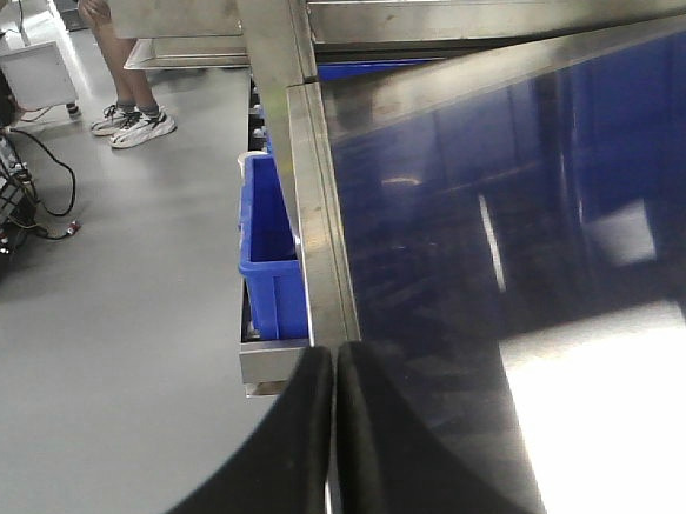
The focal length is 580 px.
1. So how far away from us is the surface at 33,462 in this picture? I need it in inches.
49.6 in
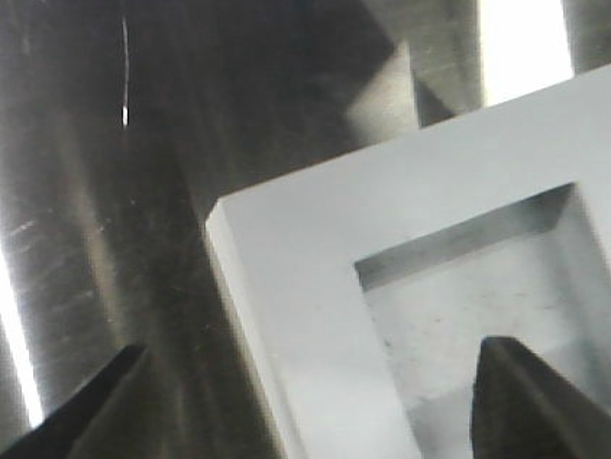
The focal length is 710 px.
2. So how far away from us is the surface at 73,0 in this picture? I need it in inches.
8.4 in
